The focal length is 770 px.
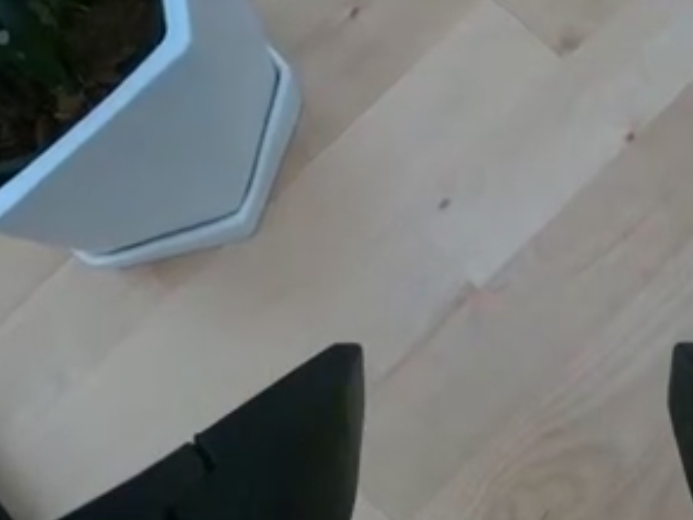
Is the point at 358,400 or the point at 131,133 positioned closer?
the point at 358,400

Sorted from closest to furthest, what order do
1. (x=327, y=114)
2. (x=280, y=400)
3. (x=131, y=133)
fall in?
(x=280, y=400)
(x=131, y=133)
(x=327, y=114)

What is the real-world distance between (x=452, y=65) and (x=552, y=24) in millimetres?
48

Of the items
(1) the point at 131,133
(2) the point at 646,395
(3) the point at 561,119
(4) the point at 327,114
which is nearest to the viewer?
(1) the point at 131,133

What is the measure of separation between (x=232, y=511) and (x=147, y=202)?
0.742 feet

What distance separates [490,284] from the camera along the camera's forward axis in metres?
0.32

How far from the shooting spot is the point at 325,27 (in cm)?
35.8

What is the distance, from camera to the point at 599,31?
328mm

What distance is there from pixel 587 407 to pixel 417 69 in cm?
16.6

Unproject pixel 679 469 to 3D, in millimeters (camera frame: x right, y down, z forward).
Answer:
(132, 83, 288)

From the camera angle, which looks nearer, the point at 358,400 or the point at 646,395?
the point at 358,400

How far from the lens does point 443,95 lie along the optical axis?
1.112 feet

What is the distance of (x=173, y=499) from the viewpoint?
0.215 feet

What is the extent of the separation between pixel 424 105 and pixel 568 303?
109mm

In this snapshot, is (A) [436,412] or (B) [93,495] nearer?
(A) [436,412]

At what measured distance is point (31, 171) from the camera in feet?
0.71

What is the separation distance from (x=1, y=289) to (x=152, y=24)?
0.594 ft

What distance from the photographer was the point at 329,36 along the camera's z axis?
0.36 meters

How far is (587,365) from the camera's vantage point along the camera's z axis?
304 mm

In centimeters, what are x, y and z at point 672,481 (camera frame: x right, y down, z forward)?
(12.9, 8.8, 28.8)

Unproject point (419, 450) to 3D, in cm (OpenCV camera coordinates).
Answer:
(3.1, 7.8, 31.3)

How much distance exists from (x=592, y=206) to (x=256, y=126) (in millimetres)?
143

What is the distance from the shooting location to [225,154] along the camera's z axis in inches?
11.56
